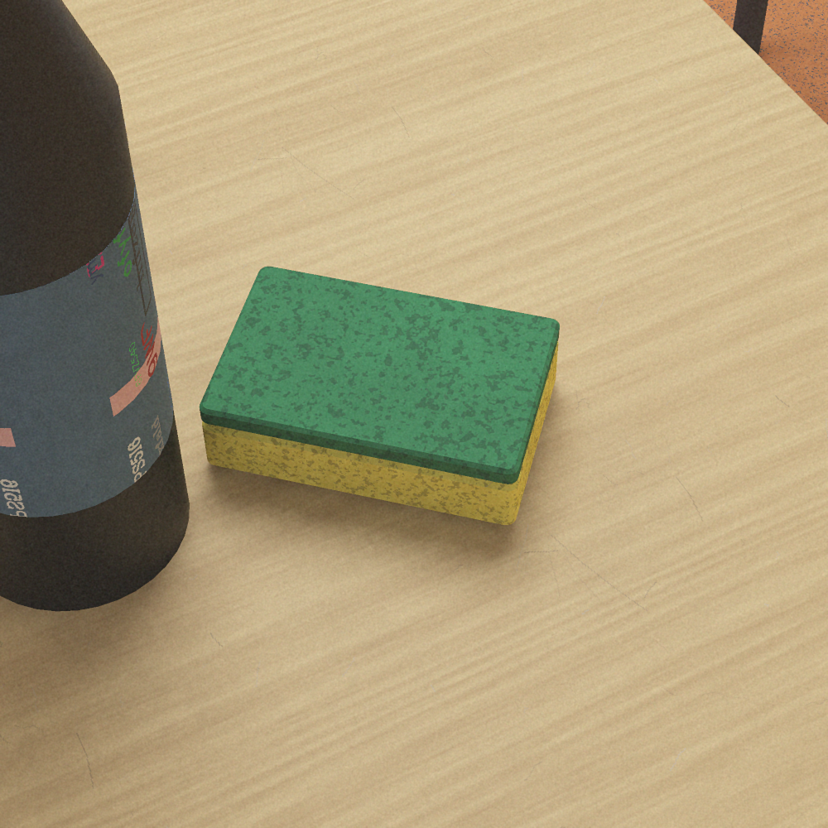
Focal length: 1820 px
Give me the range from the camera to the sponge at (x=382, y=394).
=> 47.5 centimetres
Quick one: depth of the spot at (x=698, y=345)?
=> 51.8 centimetres
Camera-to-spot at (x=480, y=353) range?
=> 48.4 centimetres
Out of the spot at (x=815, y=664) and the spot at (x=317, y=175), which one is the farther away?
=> The spot at (x=317, y=175)
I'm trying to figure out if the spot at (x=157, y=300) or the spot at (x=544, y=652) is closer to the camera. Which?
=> The spot at (x=544, y=652)
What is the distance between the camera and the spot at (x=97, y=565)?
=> 45.0 centimetres
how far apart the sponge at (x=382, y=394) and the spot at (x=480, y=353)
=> 3.0 centimetres
